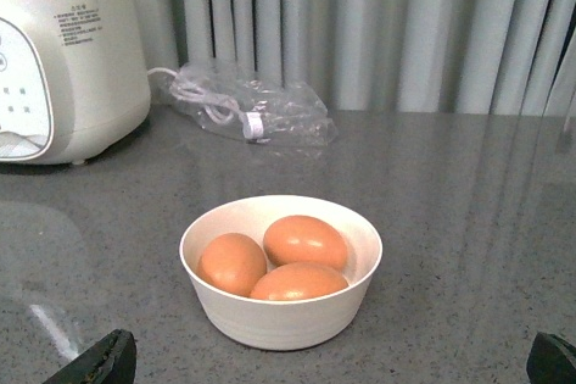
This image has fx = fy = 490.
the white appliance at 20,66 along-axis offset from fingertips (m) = 0.36
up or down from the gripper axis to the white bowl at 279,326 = down
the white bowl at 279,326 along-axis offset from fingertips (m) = 0.12
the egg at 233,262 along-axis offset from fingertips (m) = 0.16
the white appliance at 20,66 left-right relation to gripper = left
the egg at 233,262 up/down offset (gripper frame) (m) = down 0.08
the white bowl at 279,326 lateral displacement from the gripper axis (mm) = left 11
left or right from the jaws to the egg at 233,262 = left
